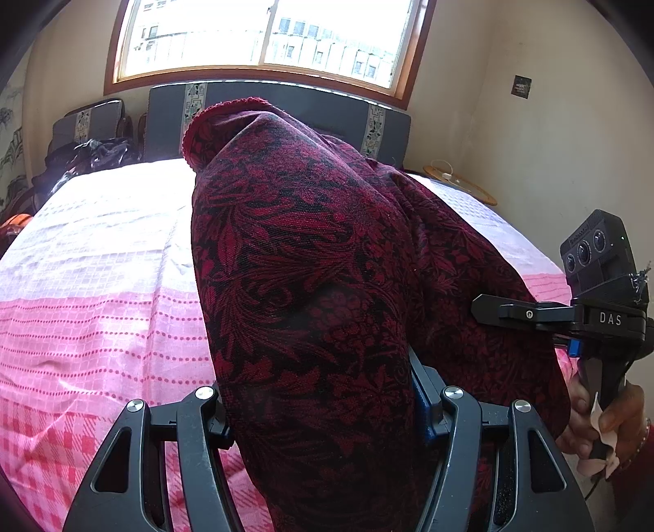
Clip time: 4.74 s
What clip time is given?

4.74 s

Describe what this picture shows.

A gripper holds up a dark red patterned cloth in front of a bed with a pink and white cover beneath a bright window, while a hand grips a second device at the right.

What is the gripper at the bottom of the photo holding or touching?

A dark red and black floral cloth

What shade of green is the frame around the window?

It isn't green; it's brown.

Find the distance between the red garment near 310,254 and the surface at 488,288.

Approximately 14.6 cm.

